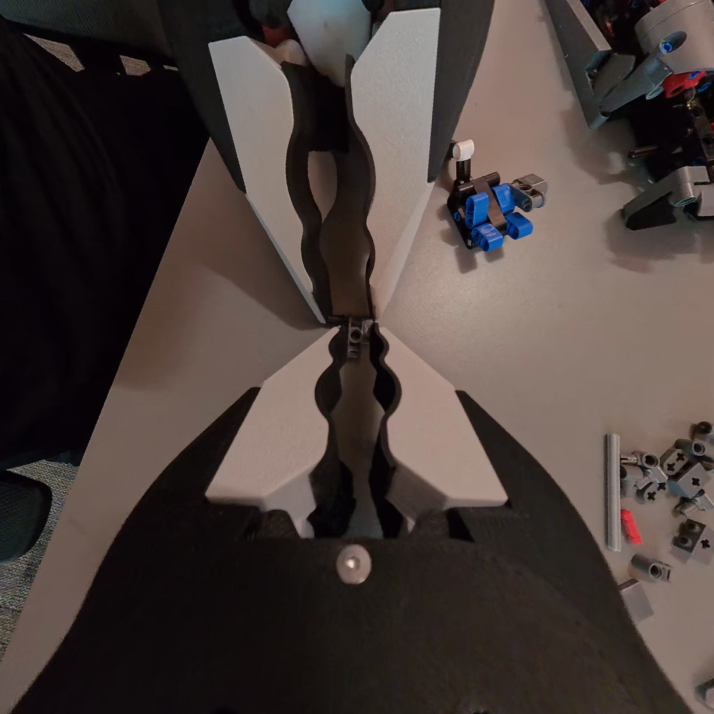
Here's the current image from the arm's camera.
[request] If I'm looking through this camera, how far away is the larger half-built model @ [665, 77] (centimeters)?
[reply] Roughly 14.7 centimeters from the viewpoint.
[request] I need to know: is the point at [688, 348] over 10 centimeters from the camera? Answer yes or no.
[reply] Yes
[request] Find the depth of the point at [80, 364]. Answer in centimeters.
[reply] I'd say 19.4 centimeters.
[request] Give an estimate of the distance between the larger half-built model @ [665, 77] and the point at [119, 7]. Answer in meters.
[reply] Best guess: 0.506 meters.
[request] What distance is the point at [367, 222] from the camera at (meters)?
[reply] About 0.112 meters from the camera.
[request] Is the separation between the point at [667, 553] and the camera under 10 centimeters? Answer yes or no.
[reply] No
